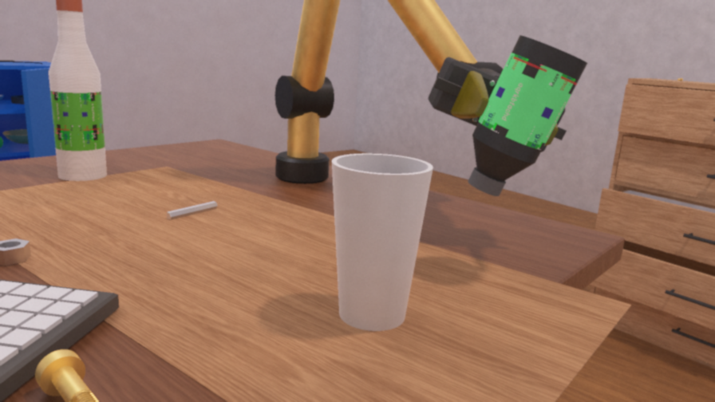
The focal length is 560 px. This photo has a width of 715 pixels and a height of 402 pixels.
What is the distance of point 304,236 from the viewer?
0.571m

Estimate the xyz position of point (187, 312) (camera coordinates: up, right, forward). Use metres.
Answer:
(-0.080, -0.122, 0.400)

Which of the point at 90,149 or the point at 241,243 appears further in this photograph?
the point at 90,149

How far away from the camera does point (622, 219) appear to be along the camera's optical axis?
175.5cm

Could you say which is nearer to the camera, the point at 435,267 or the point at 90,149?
the point at 435,267

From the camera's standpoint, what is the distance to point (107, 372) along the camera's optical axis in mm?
326

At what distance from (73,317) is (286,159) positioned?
45.5 centimetres

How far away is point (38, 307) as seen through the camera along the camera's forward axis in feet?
1.180

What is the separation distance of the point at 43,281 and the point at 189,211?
0.194 m

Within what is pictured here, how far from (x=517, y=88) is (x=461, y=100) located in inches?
3.11

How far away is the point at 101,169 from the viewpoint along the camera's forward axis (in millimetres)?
754

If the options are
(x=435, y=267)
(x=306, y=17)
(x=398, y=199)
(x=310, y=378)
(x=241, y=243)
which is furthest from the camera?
(x=306, y=17)

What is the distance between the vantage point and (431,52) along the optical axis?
26.47 inches

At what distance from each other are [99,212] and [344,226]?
0.364 meters

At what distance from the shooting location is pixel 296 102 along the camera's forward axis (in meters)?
0.754

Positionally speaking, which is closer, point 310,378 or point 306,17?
point 310,378

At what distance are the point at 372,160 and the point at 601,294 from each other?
5.803 feet

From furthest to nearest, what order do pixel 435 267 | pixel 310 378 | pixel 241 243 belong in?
pixel 241 243, pixel 435 267, pixel 310 378

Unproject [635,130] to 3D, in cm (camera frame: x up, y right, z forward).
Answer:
(21.9, 86.1, 172.3)

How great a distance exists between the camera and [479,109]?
18.34 inches

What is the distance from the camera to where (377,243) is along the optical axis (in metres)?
0.365

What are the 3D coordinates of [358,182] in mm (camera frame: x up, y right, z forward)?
(12, 1, 354)

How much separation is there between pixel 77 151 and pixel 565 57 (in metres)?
0.606
